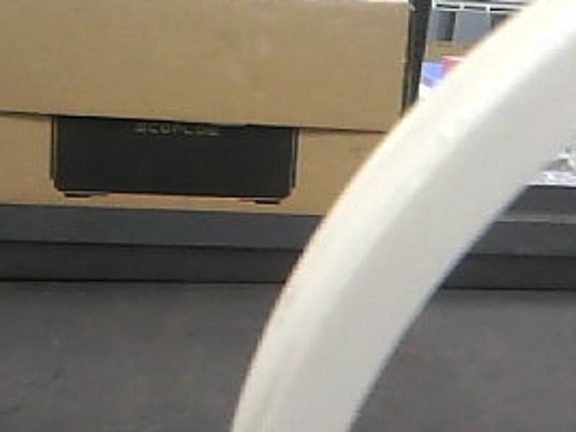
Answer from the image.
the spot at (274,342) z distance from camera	90 mm.
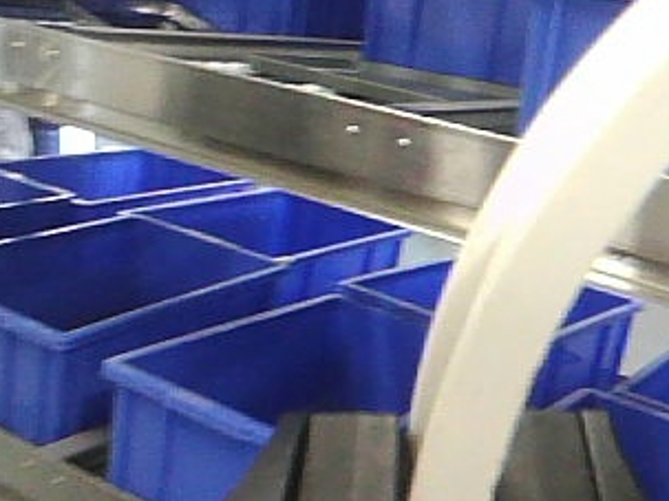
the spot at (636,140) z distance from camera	83 mm.
